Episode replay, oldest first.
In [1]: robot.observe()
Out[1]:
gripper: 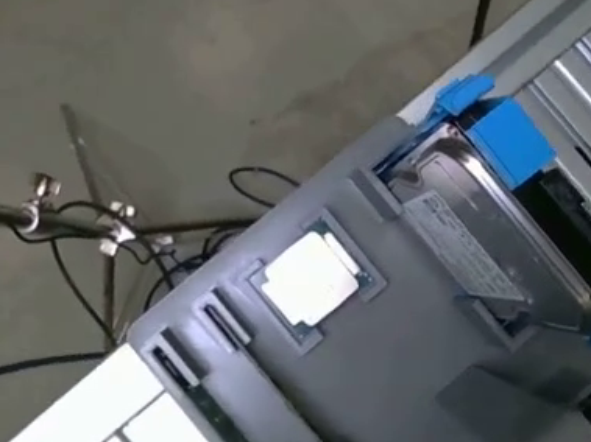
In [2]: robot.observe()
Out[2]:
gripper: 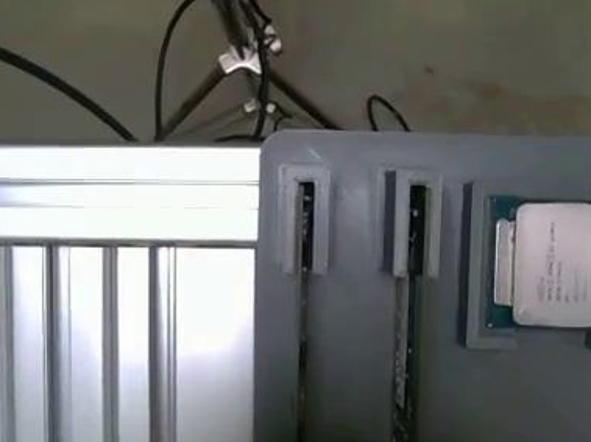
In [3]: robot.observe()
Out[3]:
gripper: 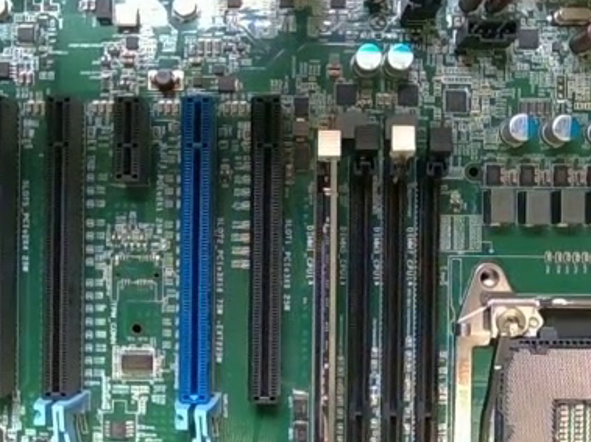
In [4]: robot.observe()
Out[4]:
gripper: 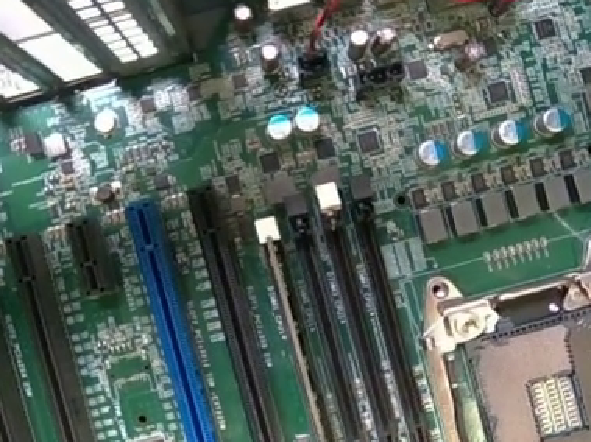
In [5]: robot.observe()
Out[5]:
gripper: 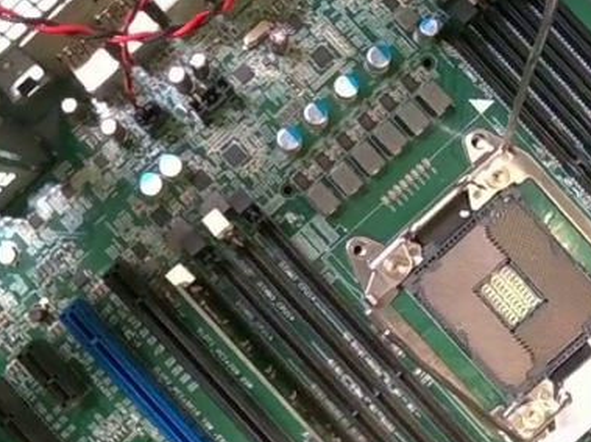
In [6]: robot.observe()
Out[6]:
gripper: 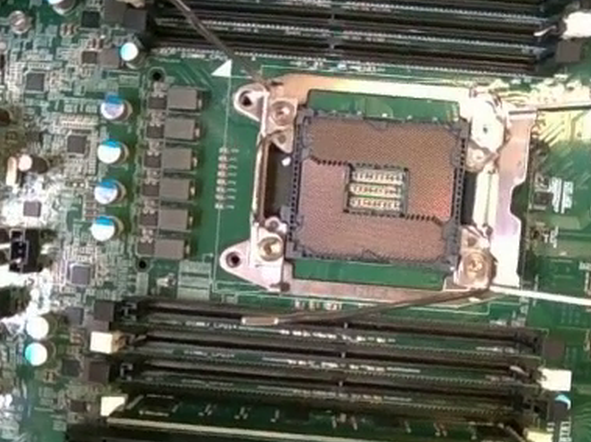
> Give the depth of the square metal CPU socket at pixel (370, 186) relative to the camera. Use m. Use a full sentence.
The square metal CPU socket at pixel (370, 186) appears at a camera distance of 0.22 m.
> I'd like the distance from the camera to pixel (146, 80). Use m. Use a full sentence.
In this image, the depth of pixel (146, 80) is roughly 0.22 m.
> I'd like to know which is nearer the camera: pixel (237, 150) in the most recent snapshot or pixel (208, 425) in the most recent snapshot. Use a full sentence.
In the comparison between pixel (237, 150) in the most recent snapshot and pixel (208, 425) in the most recent snapshot, the closer to the camera is pixel (208, 425) in the most recent snapshot.
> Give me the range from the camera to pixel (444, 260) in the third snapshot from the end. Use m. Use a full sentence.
Pixel (444, 260) in the third snapshot from the end lies at roughly 0.21 m from the camera.
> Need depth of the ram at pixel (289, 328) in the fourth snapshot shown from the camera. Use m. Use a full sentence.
The distance from the camera to the ram at pixel (289, 328) in the fourth snapshot shown comes out to 0.20 m.
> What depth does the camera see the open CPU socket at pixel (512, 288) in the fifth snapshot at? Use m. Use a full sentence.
The camera is separated from the open CPU socket at pixel (512, 288) in the fifth snapshot by 0.22 m.
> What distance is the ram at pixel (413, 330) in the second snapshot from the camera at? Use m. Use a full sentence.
The distance from the camera to the ram at pixel (413, 330) in the second snapshot is 0.21 m.
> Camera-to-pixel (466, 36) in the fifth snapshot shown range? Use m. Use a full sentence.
Pixel (466, 36) in the fifth snapshot shown sits 0.21 m from the camera.
